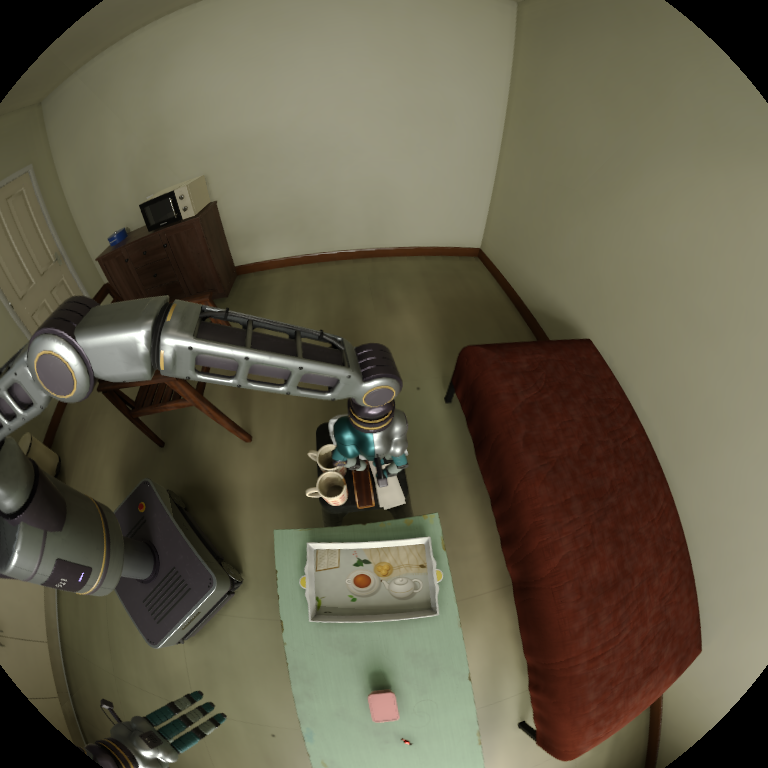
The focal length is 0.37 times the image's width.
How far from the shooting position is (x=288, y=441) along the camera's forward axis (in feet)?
4.646

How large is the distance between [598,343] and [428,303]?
1.262 meters

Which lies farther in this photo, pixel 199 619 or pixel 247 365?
pixel 199 619

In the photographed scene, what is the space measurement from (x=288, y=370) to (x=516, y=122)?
2.559 m

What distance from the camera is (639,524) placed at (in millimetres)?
678

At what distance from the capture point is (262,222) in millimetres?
2067

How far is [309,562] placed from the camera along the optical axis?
67.0cm

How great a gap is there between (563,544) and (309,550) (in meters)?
0.782

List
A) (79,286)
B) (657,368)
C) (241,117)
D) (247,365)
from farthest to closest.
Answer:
(79,286)
(241,117)
(657,368)
(247,365)

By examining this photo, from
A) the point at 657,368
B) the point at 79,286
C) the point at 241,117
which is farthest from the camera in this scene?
the point at 79,286

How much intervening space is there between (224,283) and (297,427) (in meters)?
1.573

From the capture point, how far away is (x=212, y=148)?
1411 millimetres

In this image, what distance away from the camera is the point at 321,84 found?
121.2 cm

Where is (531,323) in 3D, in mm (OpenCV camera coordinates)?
(1130, -464, 1966)

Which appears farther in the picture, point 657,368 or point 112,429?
point 112,429

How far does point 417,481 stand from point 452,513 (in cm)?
22.9

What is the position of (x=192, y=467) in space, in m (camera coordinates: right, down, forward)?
(-1.051, 0.458, 1.284)

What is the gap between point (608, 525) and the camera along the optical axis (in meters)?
0.699

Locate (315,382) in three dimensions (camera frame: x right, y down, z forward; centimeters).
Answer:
(-9.1, -0.2, 37.3)

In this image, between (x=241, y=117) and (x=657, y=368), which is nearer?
(x=657, y=368)

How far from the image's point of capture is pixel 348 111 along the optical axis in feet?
4.701

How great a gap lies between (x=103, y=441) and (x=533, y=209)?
3519 mm

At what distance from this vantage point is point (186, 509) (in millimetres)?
1141
